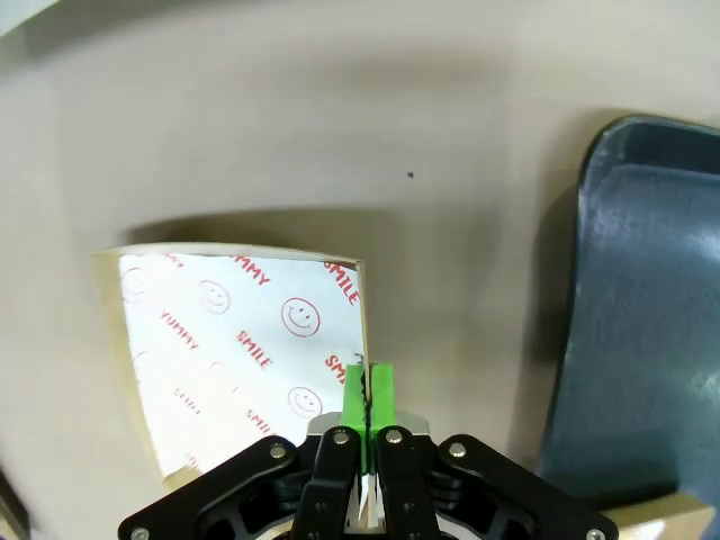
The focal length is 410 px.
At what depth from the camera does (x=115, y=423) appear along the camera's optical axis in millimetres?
225

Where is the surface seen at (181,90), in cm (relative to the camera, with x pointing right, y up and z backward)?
(-8.1, 8.6, -15.9)

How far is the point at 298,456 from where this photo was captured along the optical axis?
9.7 centimetres

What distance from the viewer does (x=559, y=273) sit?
170mm

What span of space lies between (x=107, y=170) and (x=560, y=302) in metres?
0.23

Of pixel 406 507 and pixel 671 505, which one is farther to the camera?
pixel 671 505

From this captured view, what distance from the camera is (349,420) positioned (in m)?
0.12

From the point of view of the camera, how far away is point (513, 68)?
145 millimetres

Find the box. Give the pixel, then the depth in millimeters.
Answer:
[243,336], 171 millimeters

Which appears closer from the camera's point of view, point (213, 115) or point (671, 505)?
point (213, 115)

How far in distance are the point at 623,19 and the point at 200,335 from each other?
245 mm

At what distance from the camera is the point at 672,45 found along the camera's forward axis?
5.08 inches

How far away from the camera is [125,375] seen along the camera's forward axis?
0.19 m

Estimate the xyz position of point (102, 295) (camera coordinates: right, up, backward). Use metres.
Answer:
(-0.134, -0.008, -0.182)

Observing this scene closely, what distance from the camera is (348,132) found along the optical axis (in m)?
0.16

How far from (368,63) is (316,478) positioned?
5.85 inches

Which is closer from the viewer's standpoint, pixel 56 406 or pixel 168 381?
pixel 168 381

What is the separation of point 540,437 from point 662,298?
98 mm
